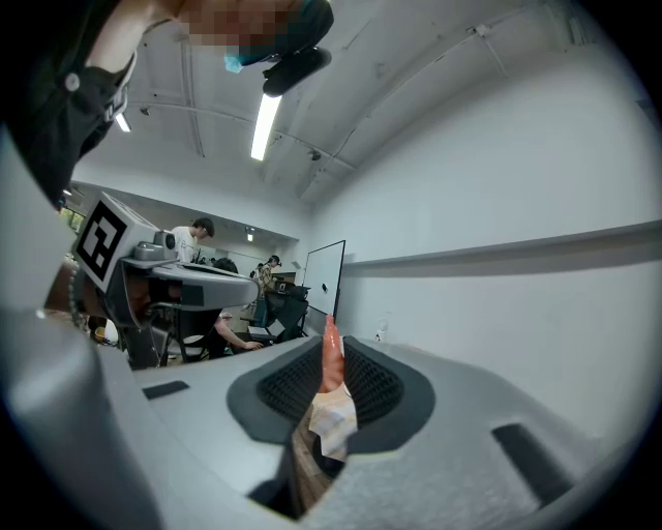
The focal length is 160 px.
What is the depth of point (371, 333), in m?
1.513
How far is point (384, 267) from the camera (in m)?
1.554
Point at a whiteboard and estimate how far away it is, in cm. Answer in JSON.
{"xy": [325, 262], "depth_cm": 210.6}
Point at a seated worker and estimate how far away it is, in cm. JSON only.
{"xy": [223, 335], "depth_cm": 101.9}
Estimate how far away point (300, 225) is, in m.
3.575
